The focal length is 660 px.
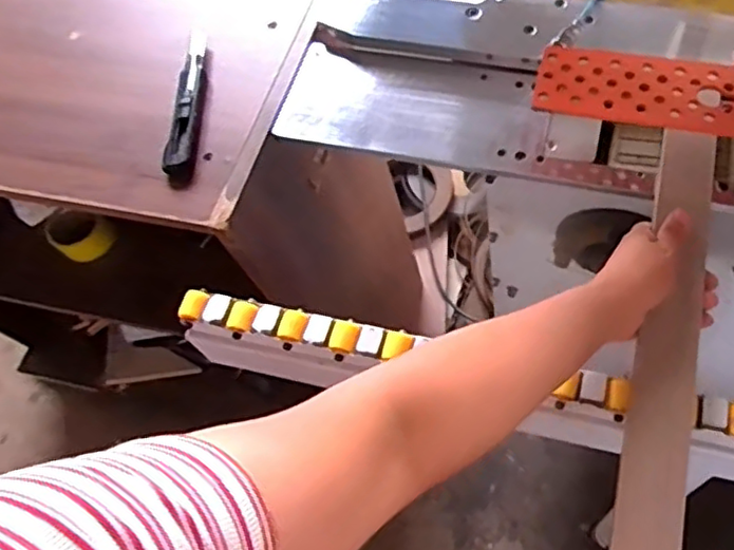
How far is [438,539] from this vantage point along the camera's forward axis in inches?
54.65

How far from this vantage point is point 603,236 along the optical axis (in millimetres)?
686

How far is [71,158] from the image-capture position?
778 millimetres

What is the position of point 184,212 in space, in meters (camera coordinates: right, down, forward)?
(-0.179, -0.064, 0.705)

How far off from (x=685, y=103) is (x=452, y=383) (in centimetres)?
35.3

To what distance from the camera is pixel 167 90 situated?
767 millimetres

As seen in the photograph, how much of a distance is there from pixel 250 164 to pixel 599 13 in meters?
0.409

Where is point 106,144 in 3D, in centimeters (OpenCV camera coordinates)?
(-27.6, -14.3, 76.6)

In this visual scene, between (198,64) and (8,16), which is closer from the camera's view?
(198,64)

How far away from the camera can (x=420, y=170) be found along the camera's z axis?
169.0cm

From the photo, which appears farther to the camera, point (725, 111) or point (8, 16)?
point (8, 16)

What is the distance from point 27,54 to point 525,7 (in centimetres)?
60.3

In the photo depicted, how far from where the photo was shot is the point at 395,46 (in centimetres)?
76.2

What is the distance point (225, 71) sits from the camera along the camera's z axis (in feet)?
2.565

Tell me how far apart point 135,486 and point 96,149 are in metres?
0.585

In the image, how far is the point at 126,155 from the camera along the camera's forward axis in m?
0.753

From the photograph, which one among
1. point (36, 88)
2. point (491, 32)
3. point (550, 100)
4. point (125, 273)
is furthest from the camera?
point (125, 273)

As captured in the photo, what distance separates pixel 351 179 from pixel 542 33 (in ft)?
1.148

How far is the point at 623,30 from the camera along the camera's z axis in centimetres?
65.7

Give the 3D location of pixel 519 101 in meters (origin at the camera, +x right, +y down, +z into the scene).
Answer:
(0.163, -0.185, 0.679)

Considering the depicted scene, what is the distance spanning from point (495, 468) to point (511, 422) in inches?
40.10

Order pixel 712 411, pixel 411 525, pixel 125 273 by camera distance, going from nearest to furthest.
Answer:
pixel 712 411 → pixel 125 273 → pixel 411 525
